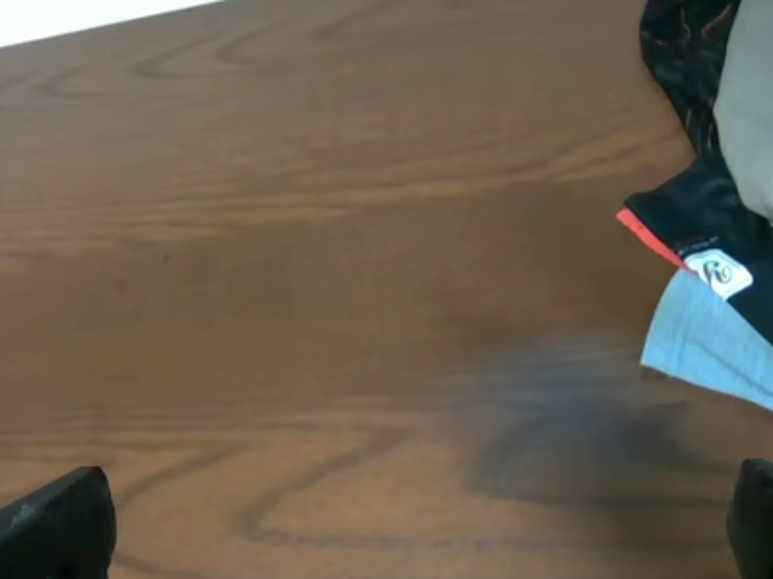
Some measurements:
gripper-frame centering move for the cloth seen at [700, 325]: Right 6.5 inches, then down 4.1 inches.
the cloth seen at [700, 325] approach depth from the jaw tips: 10.1 inches.
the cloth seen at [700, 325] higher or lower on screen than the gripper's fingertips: Higher.
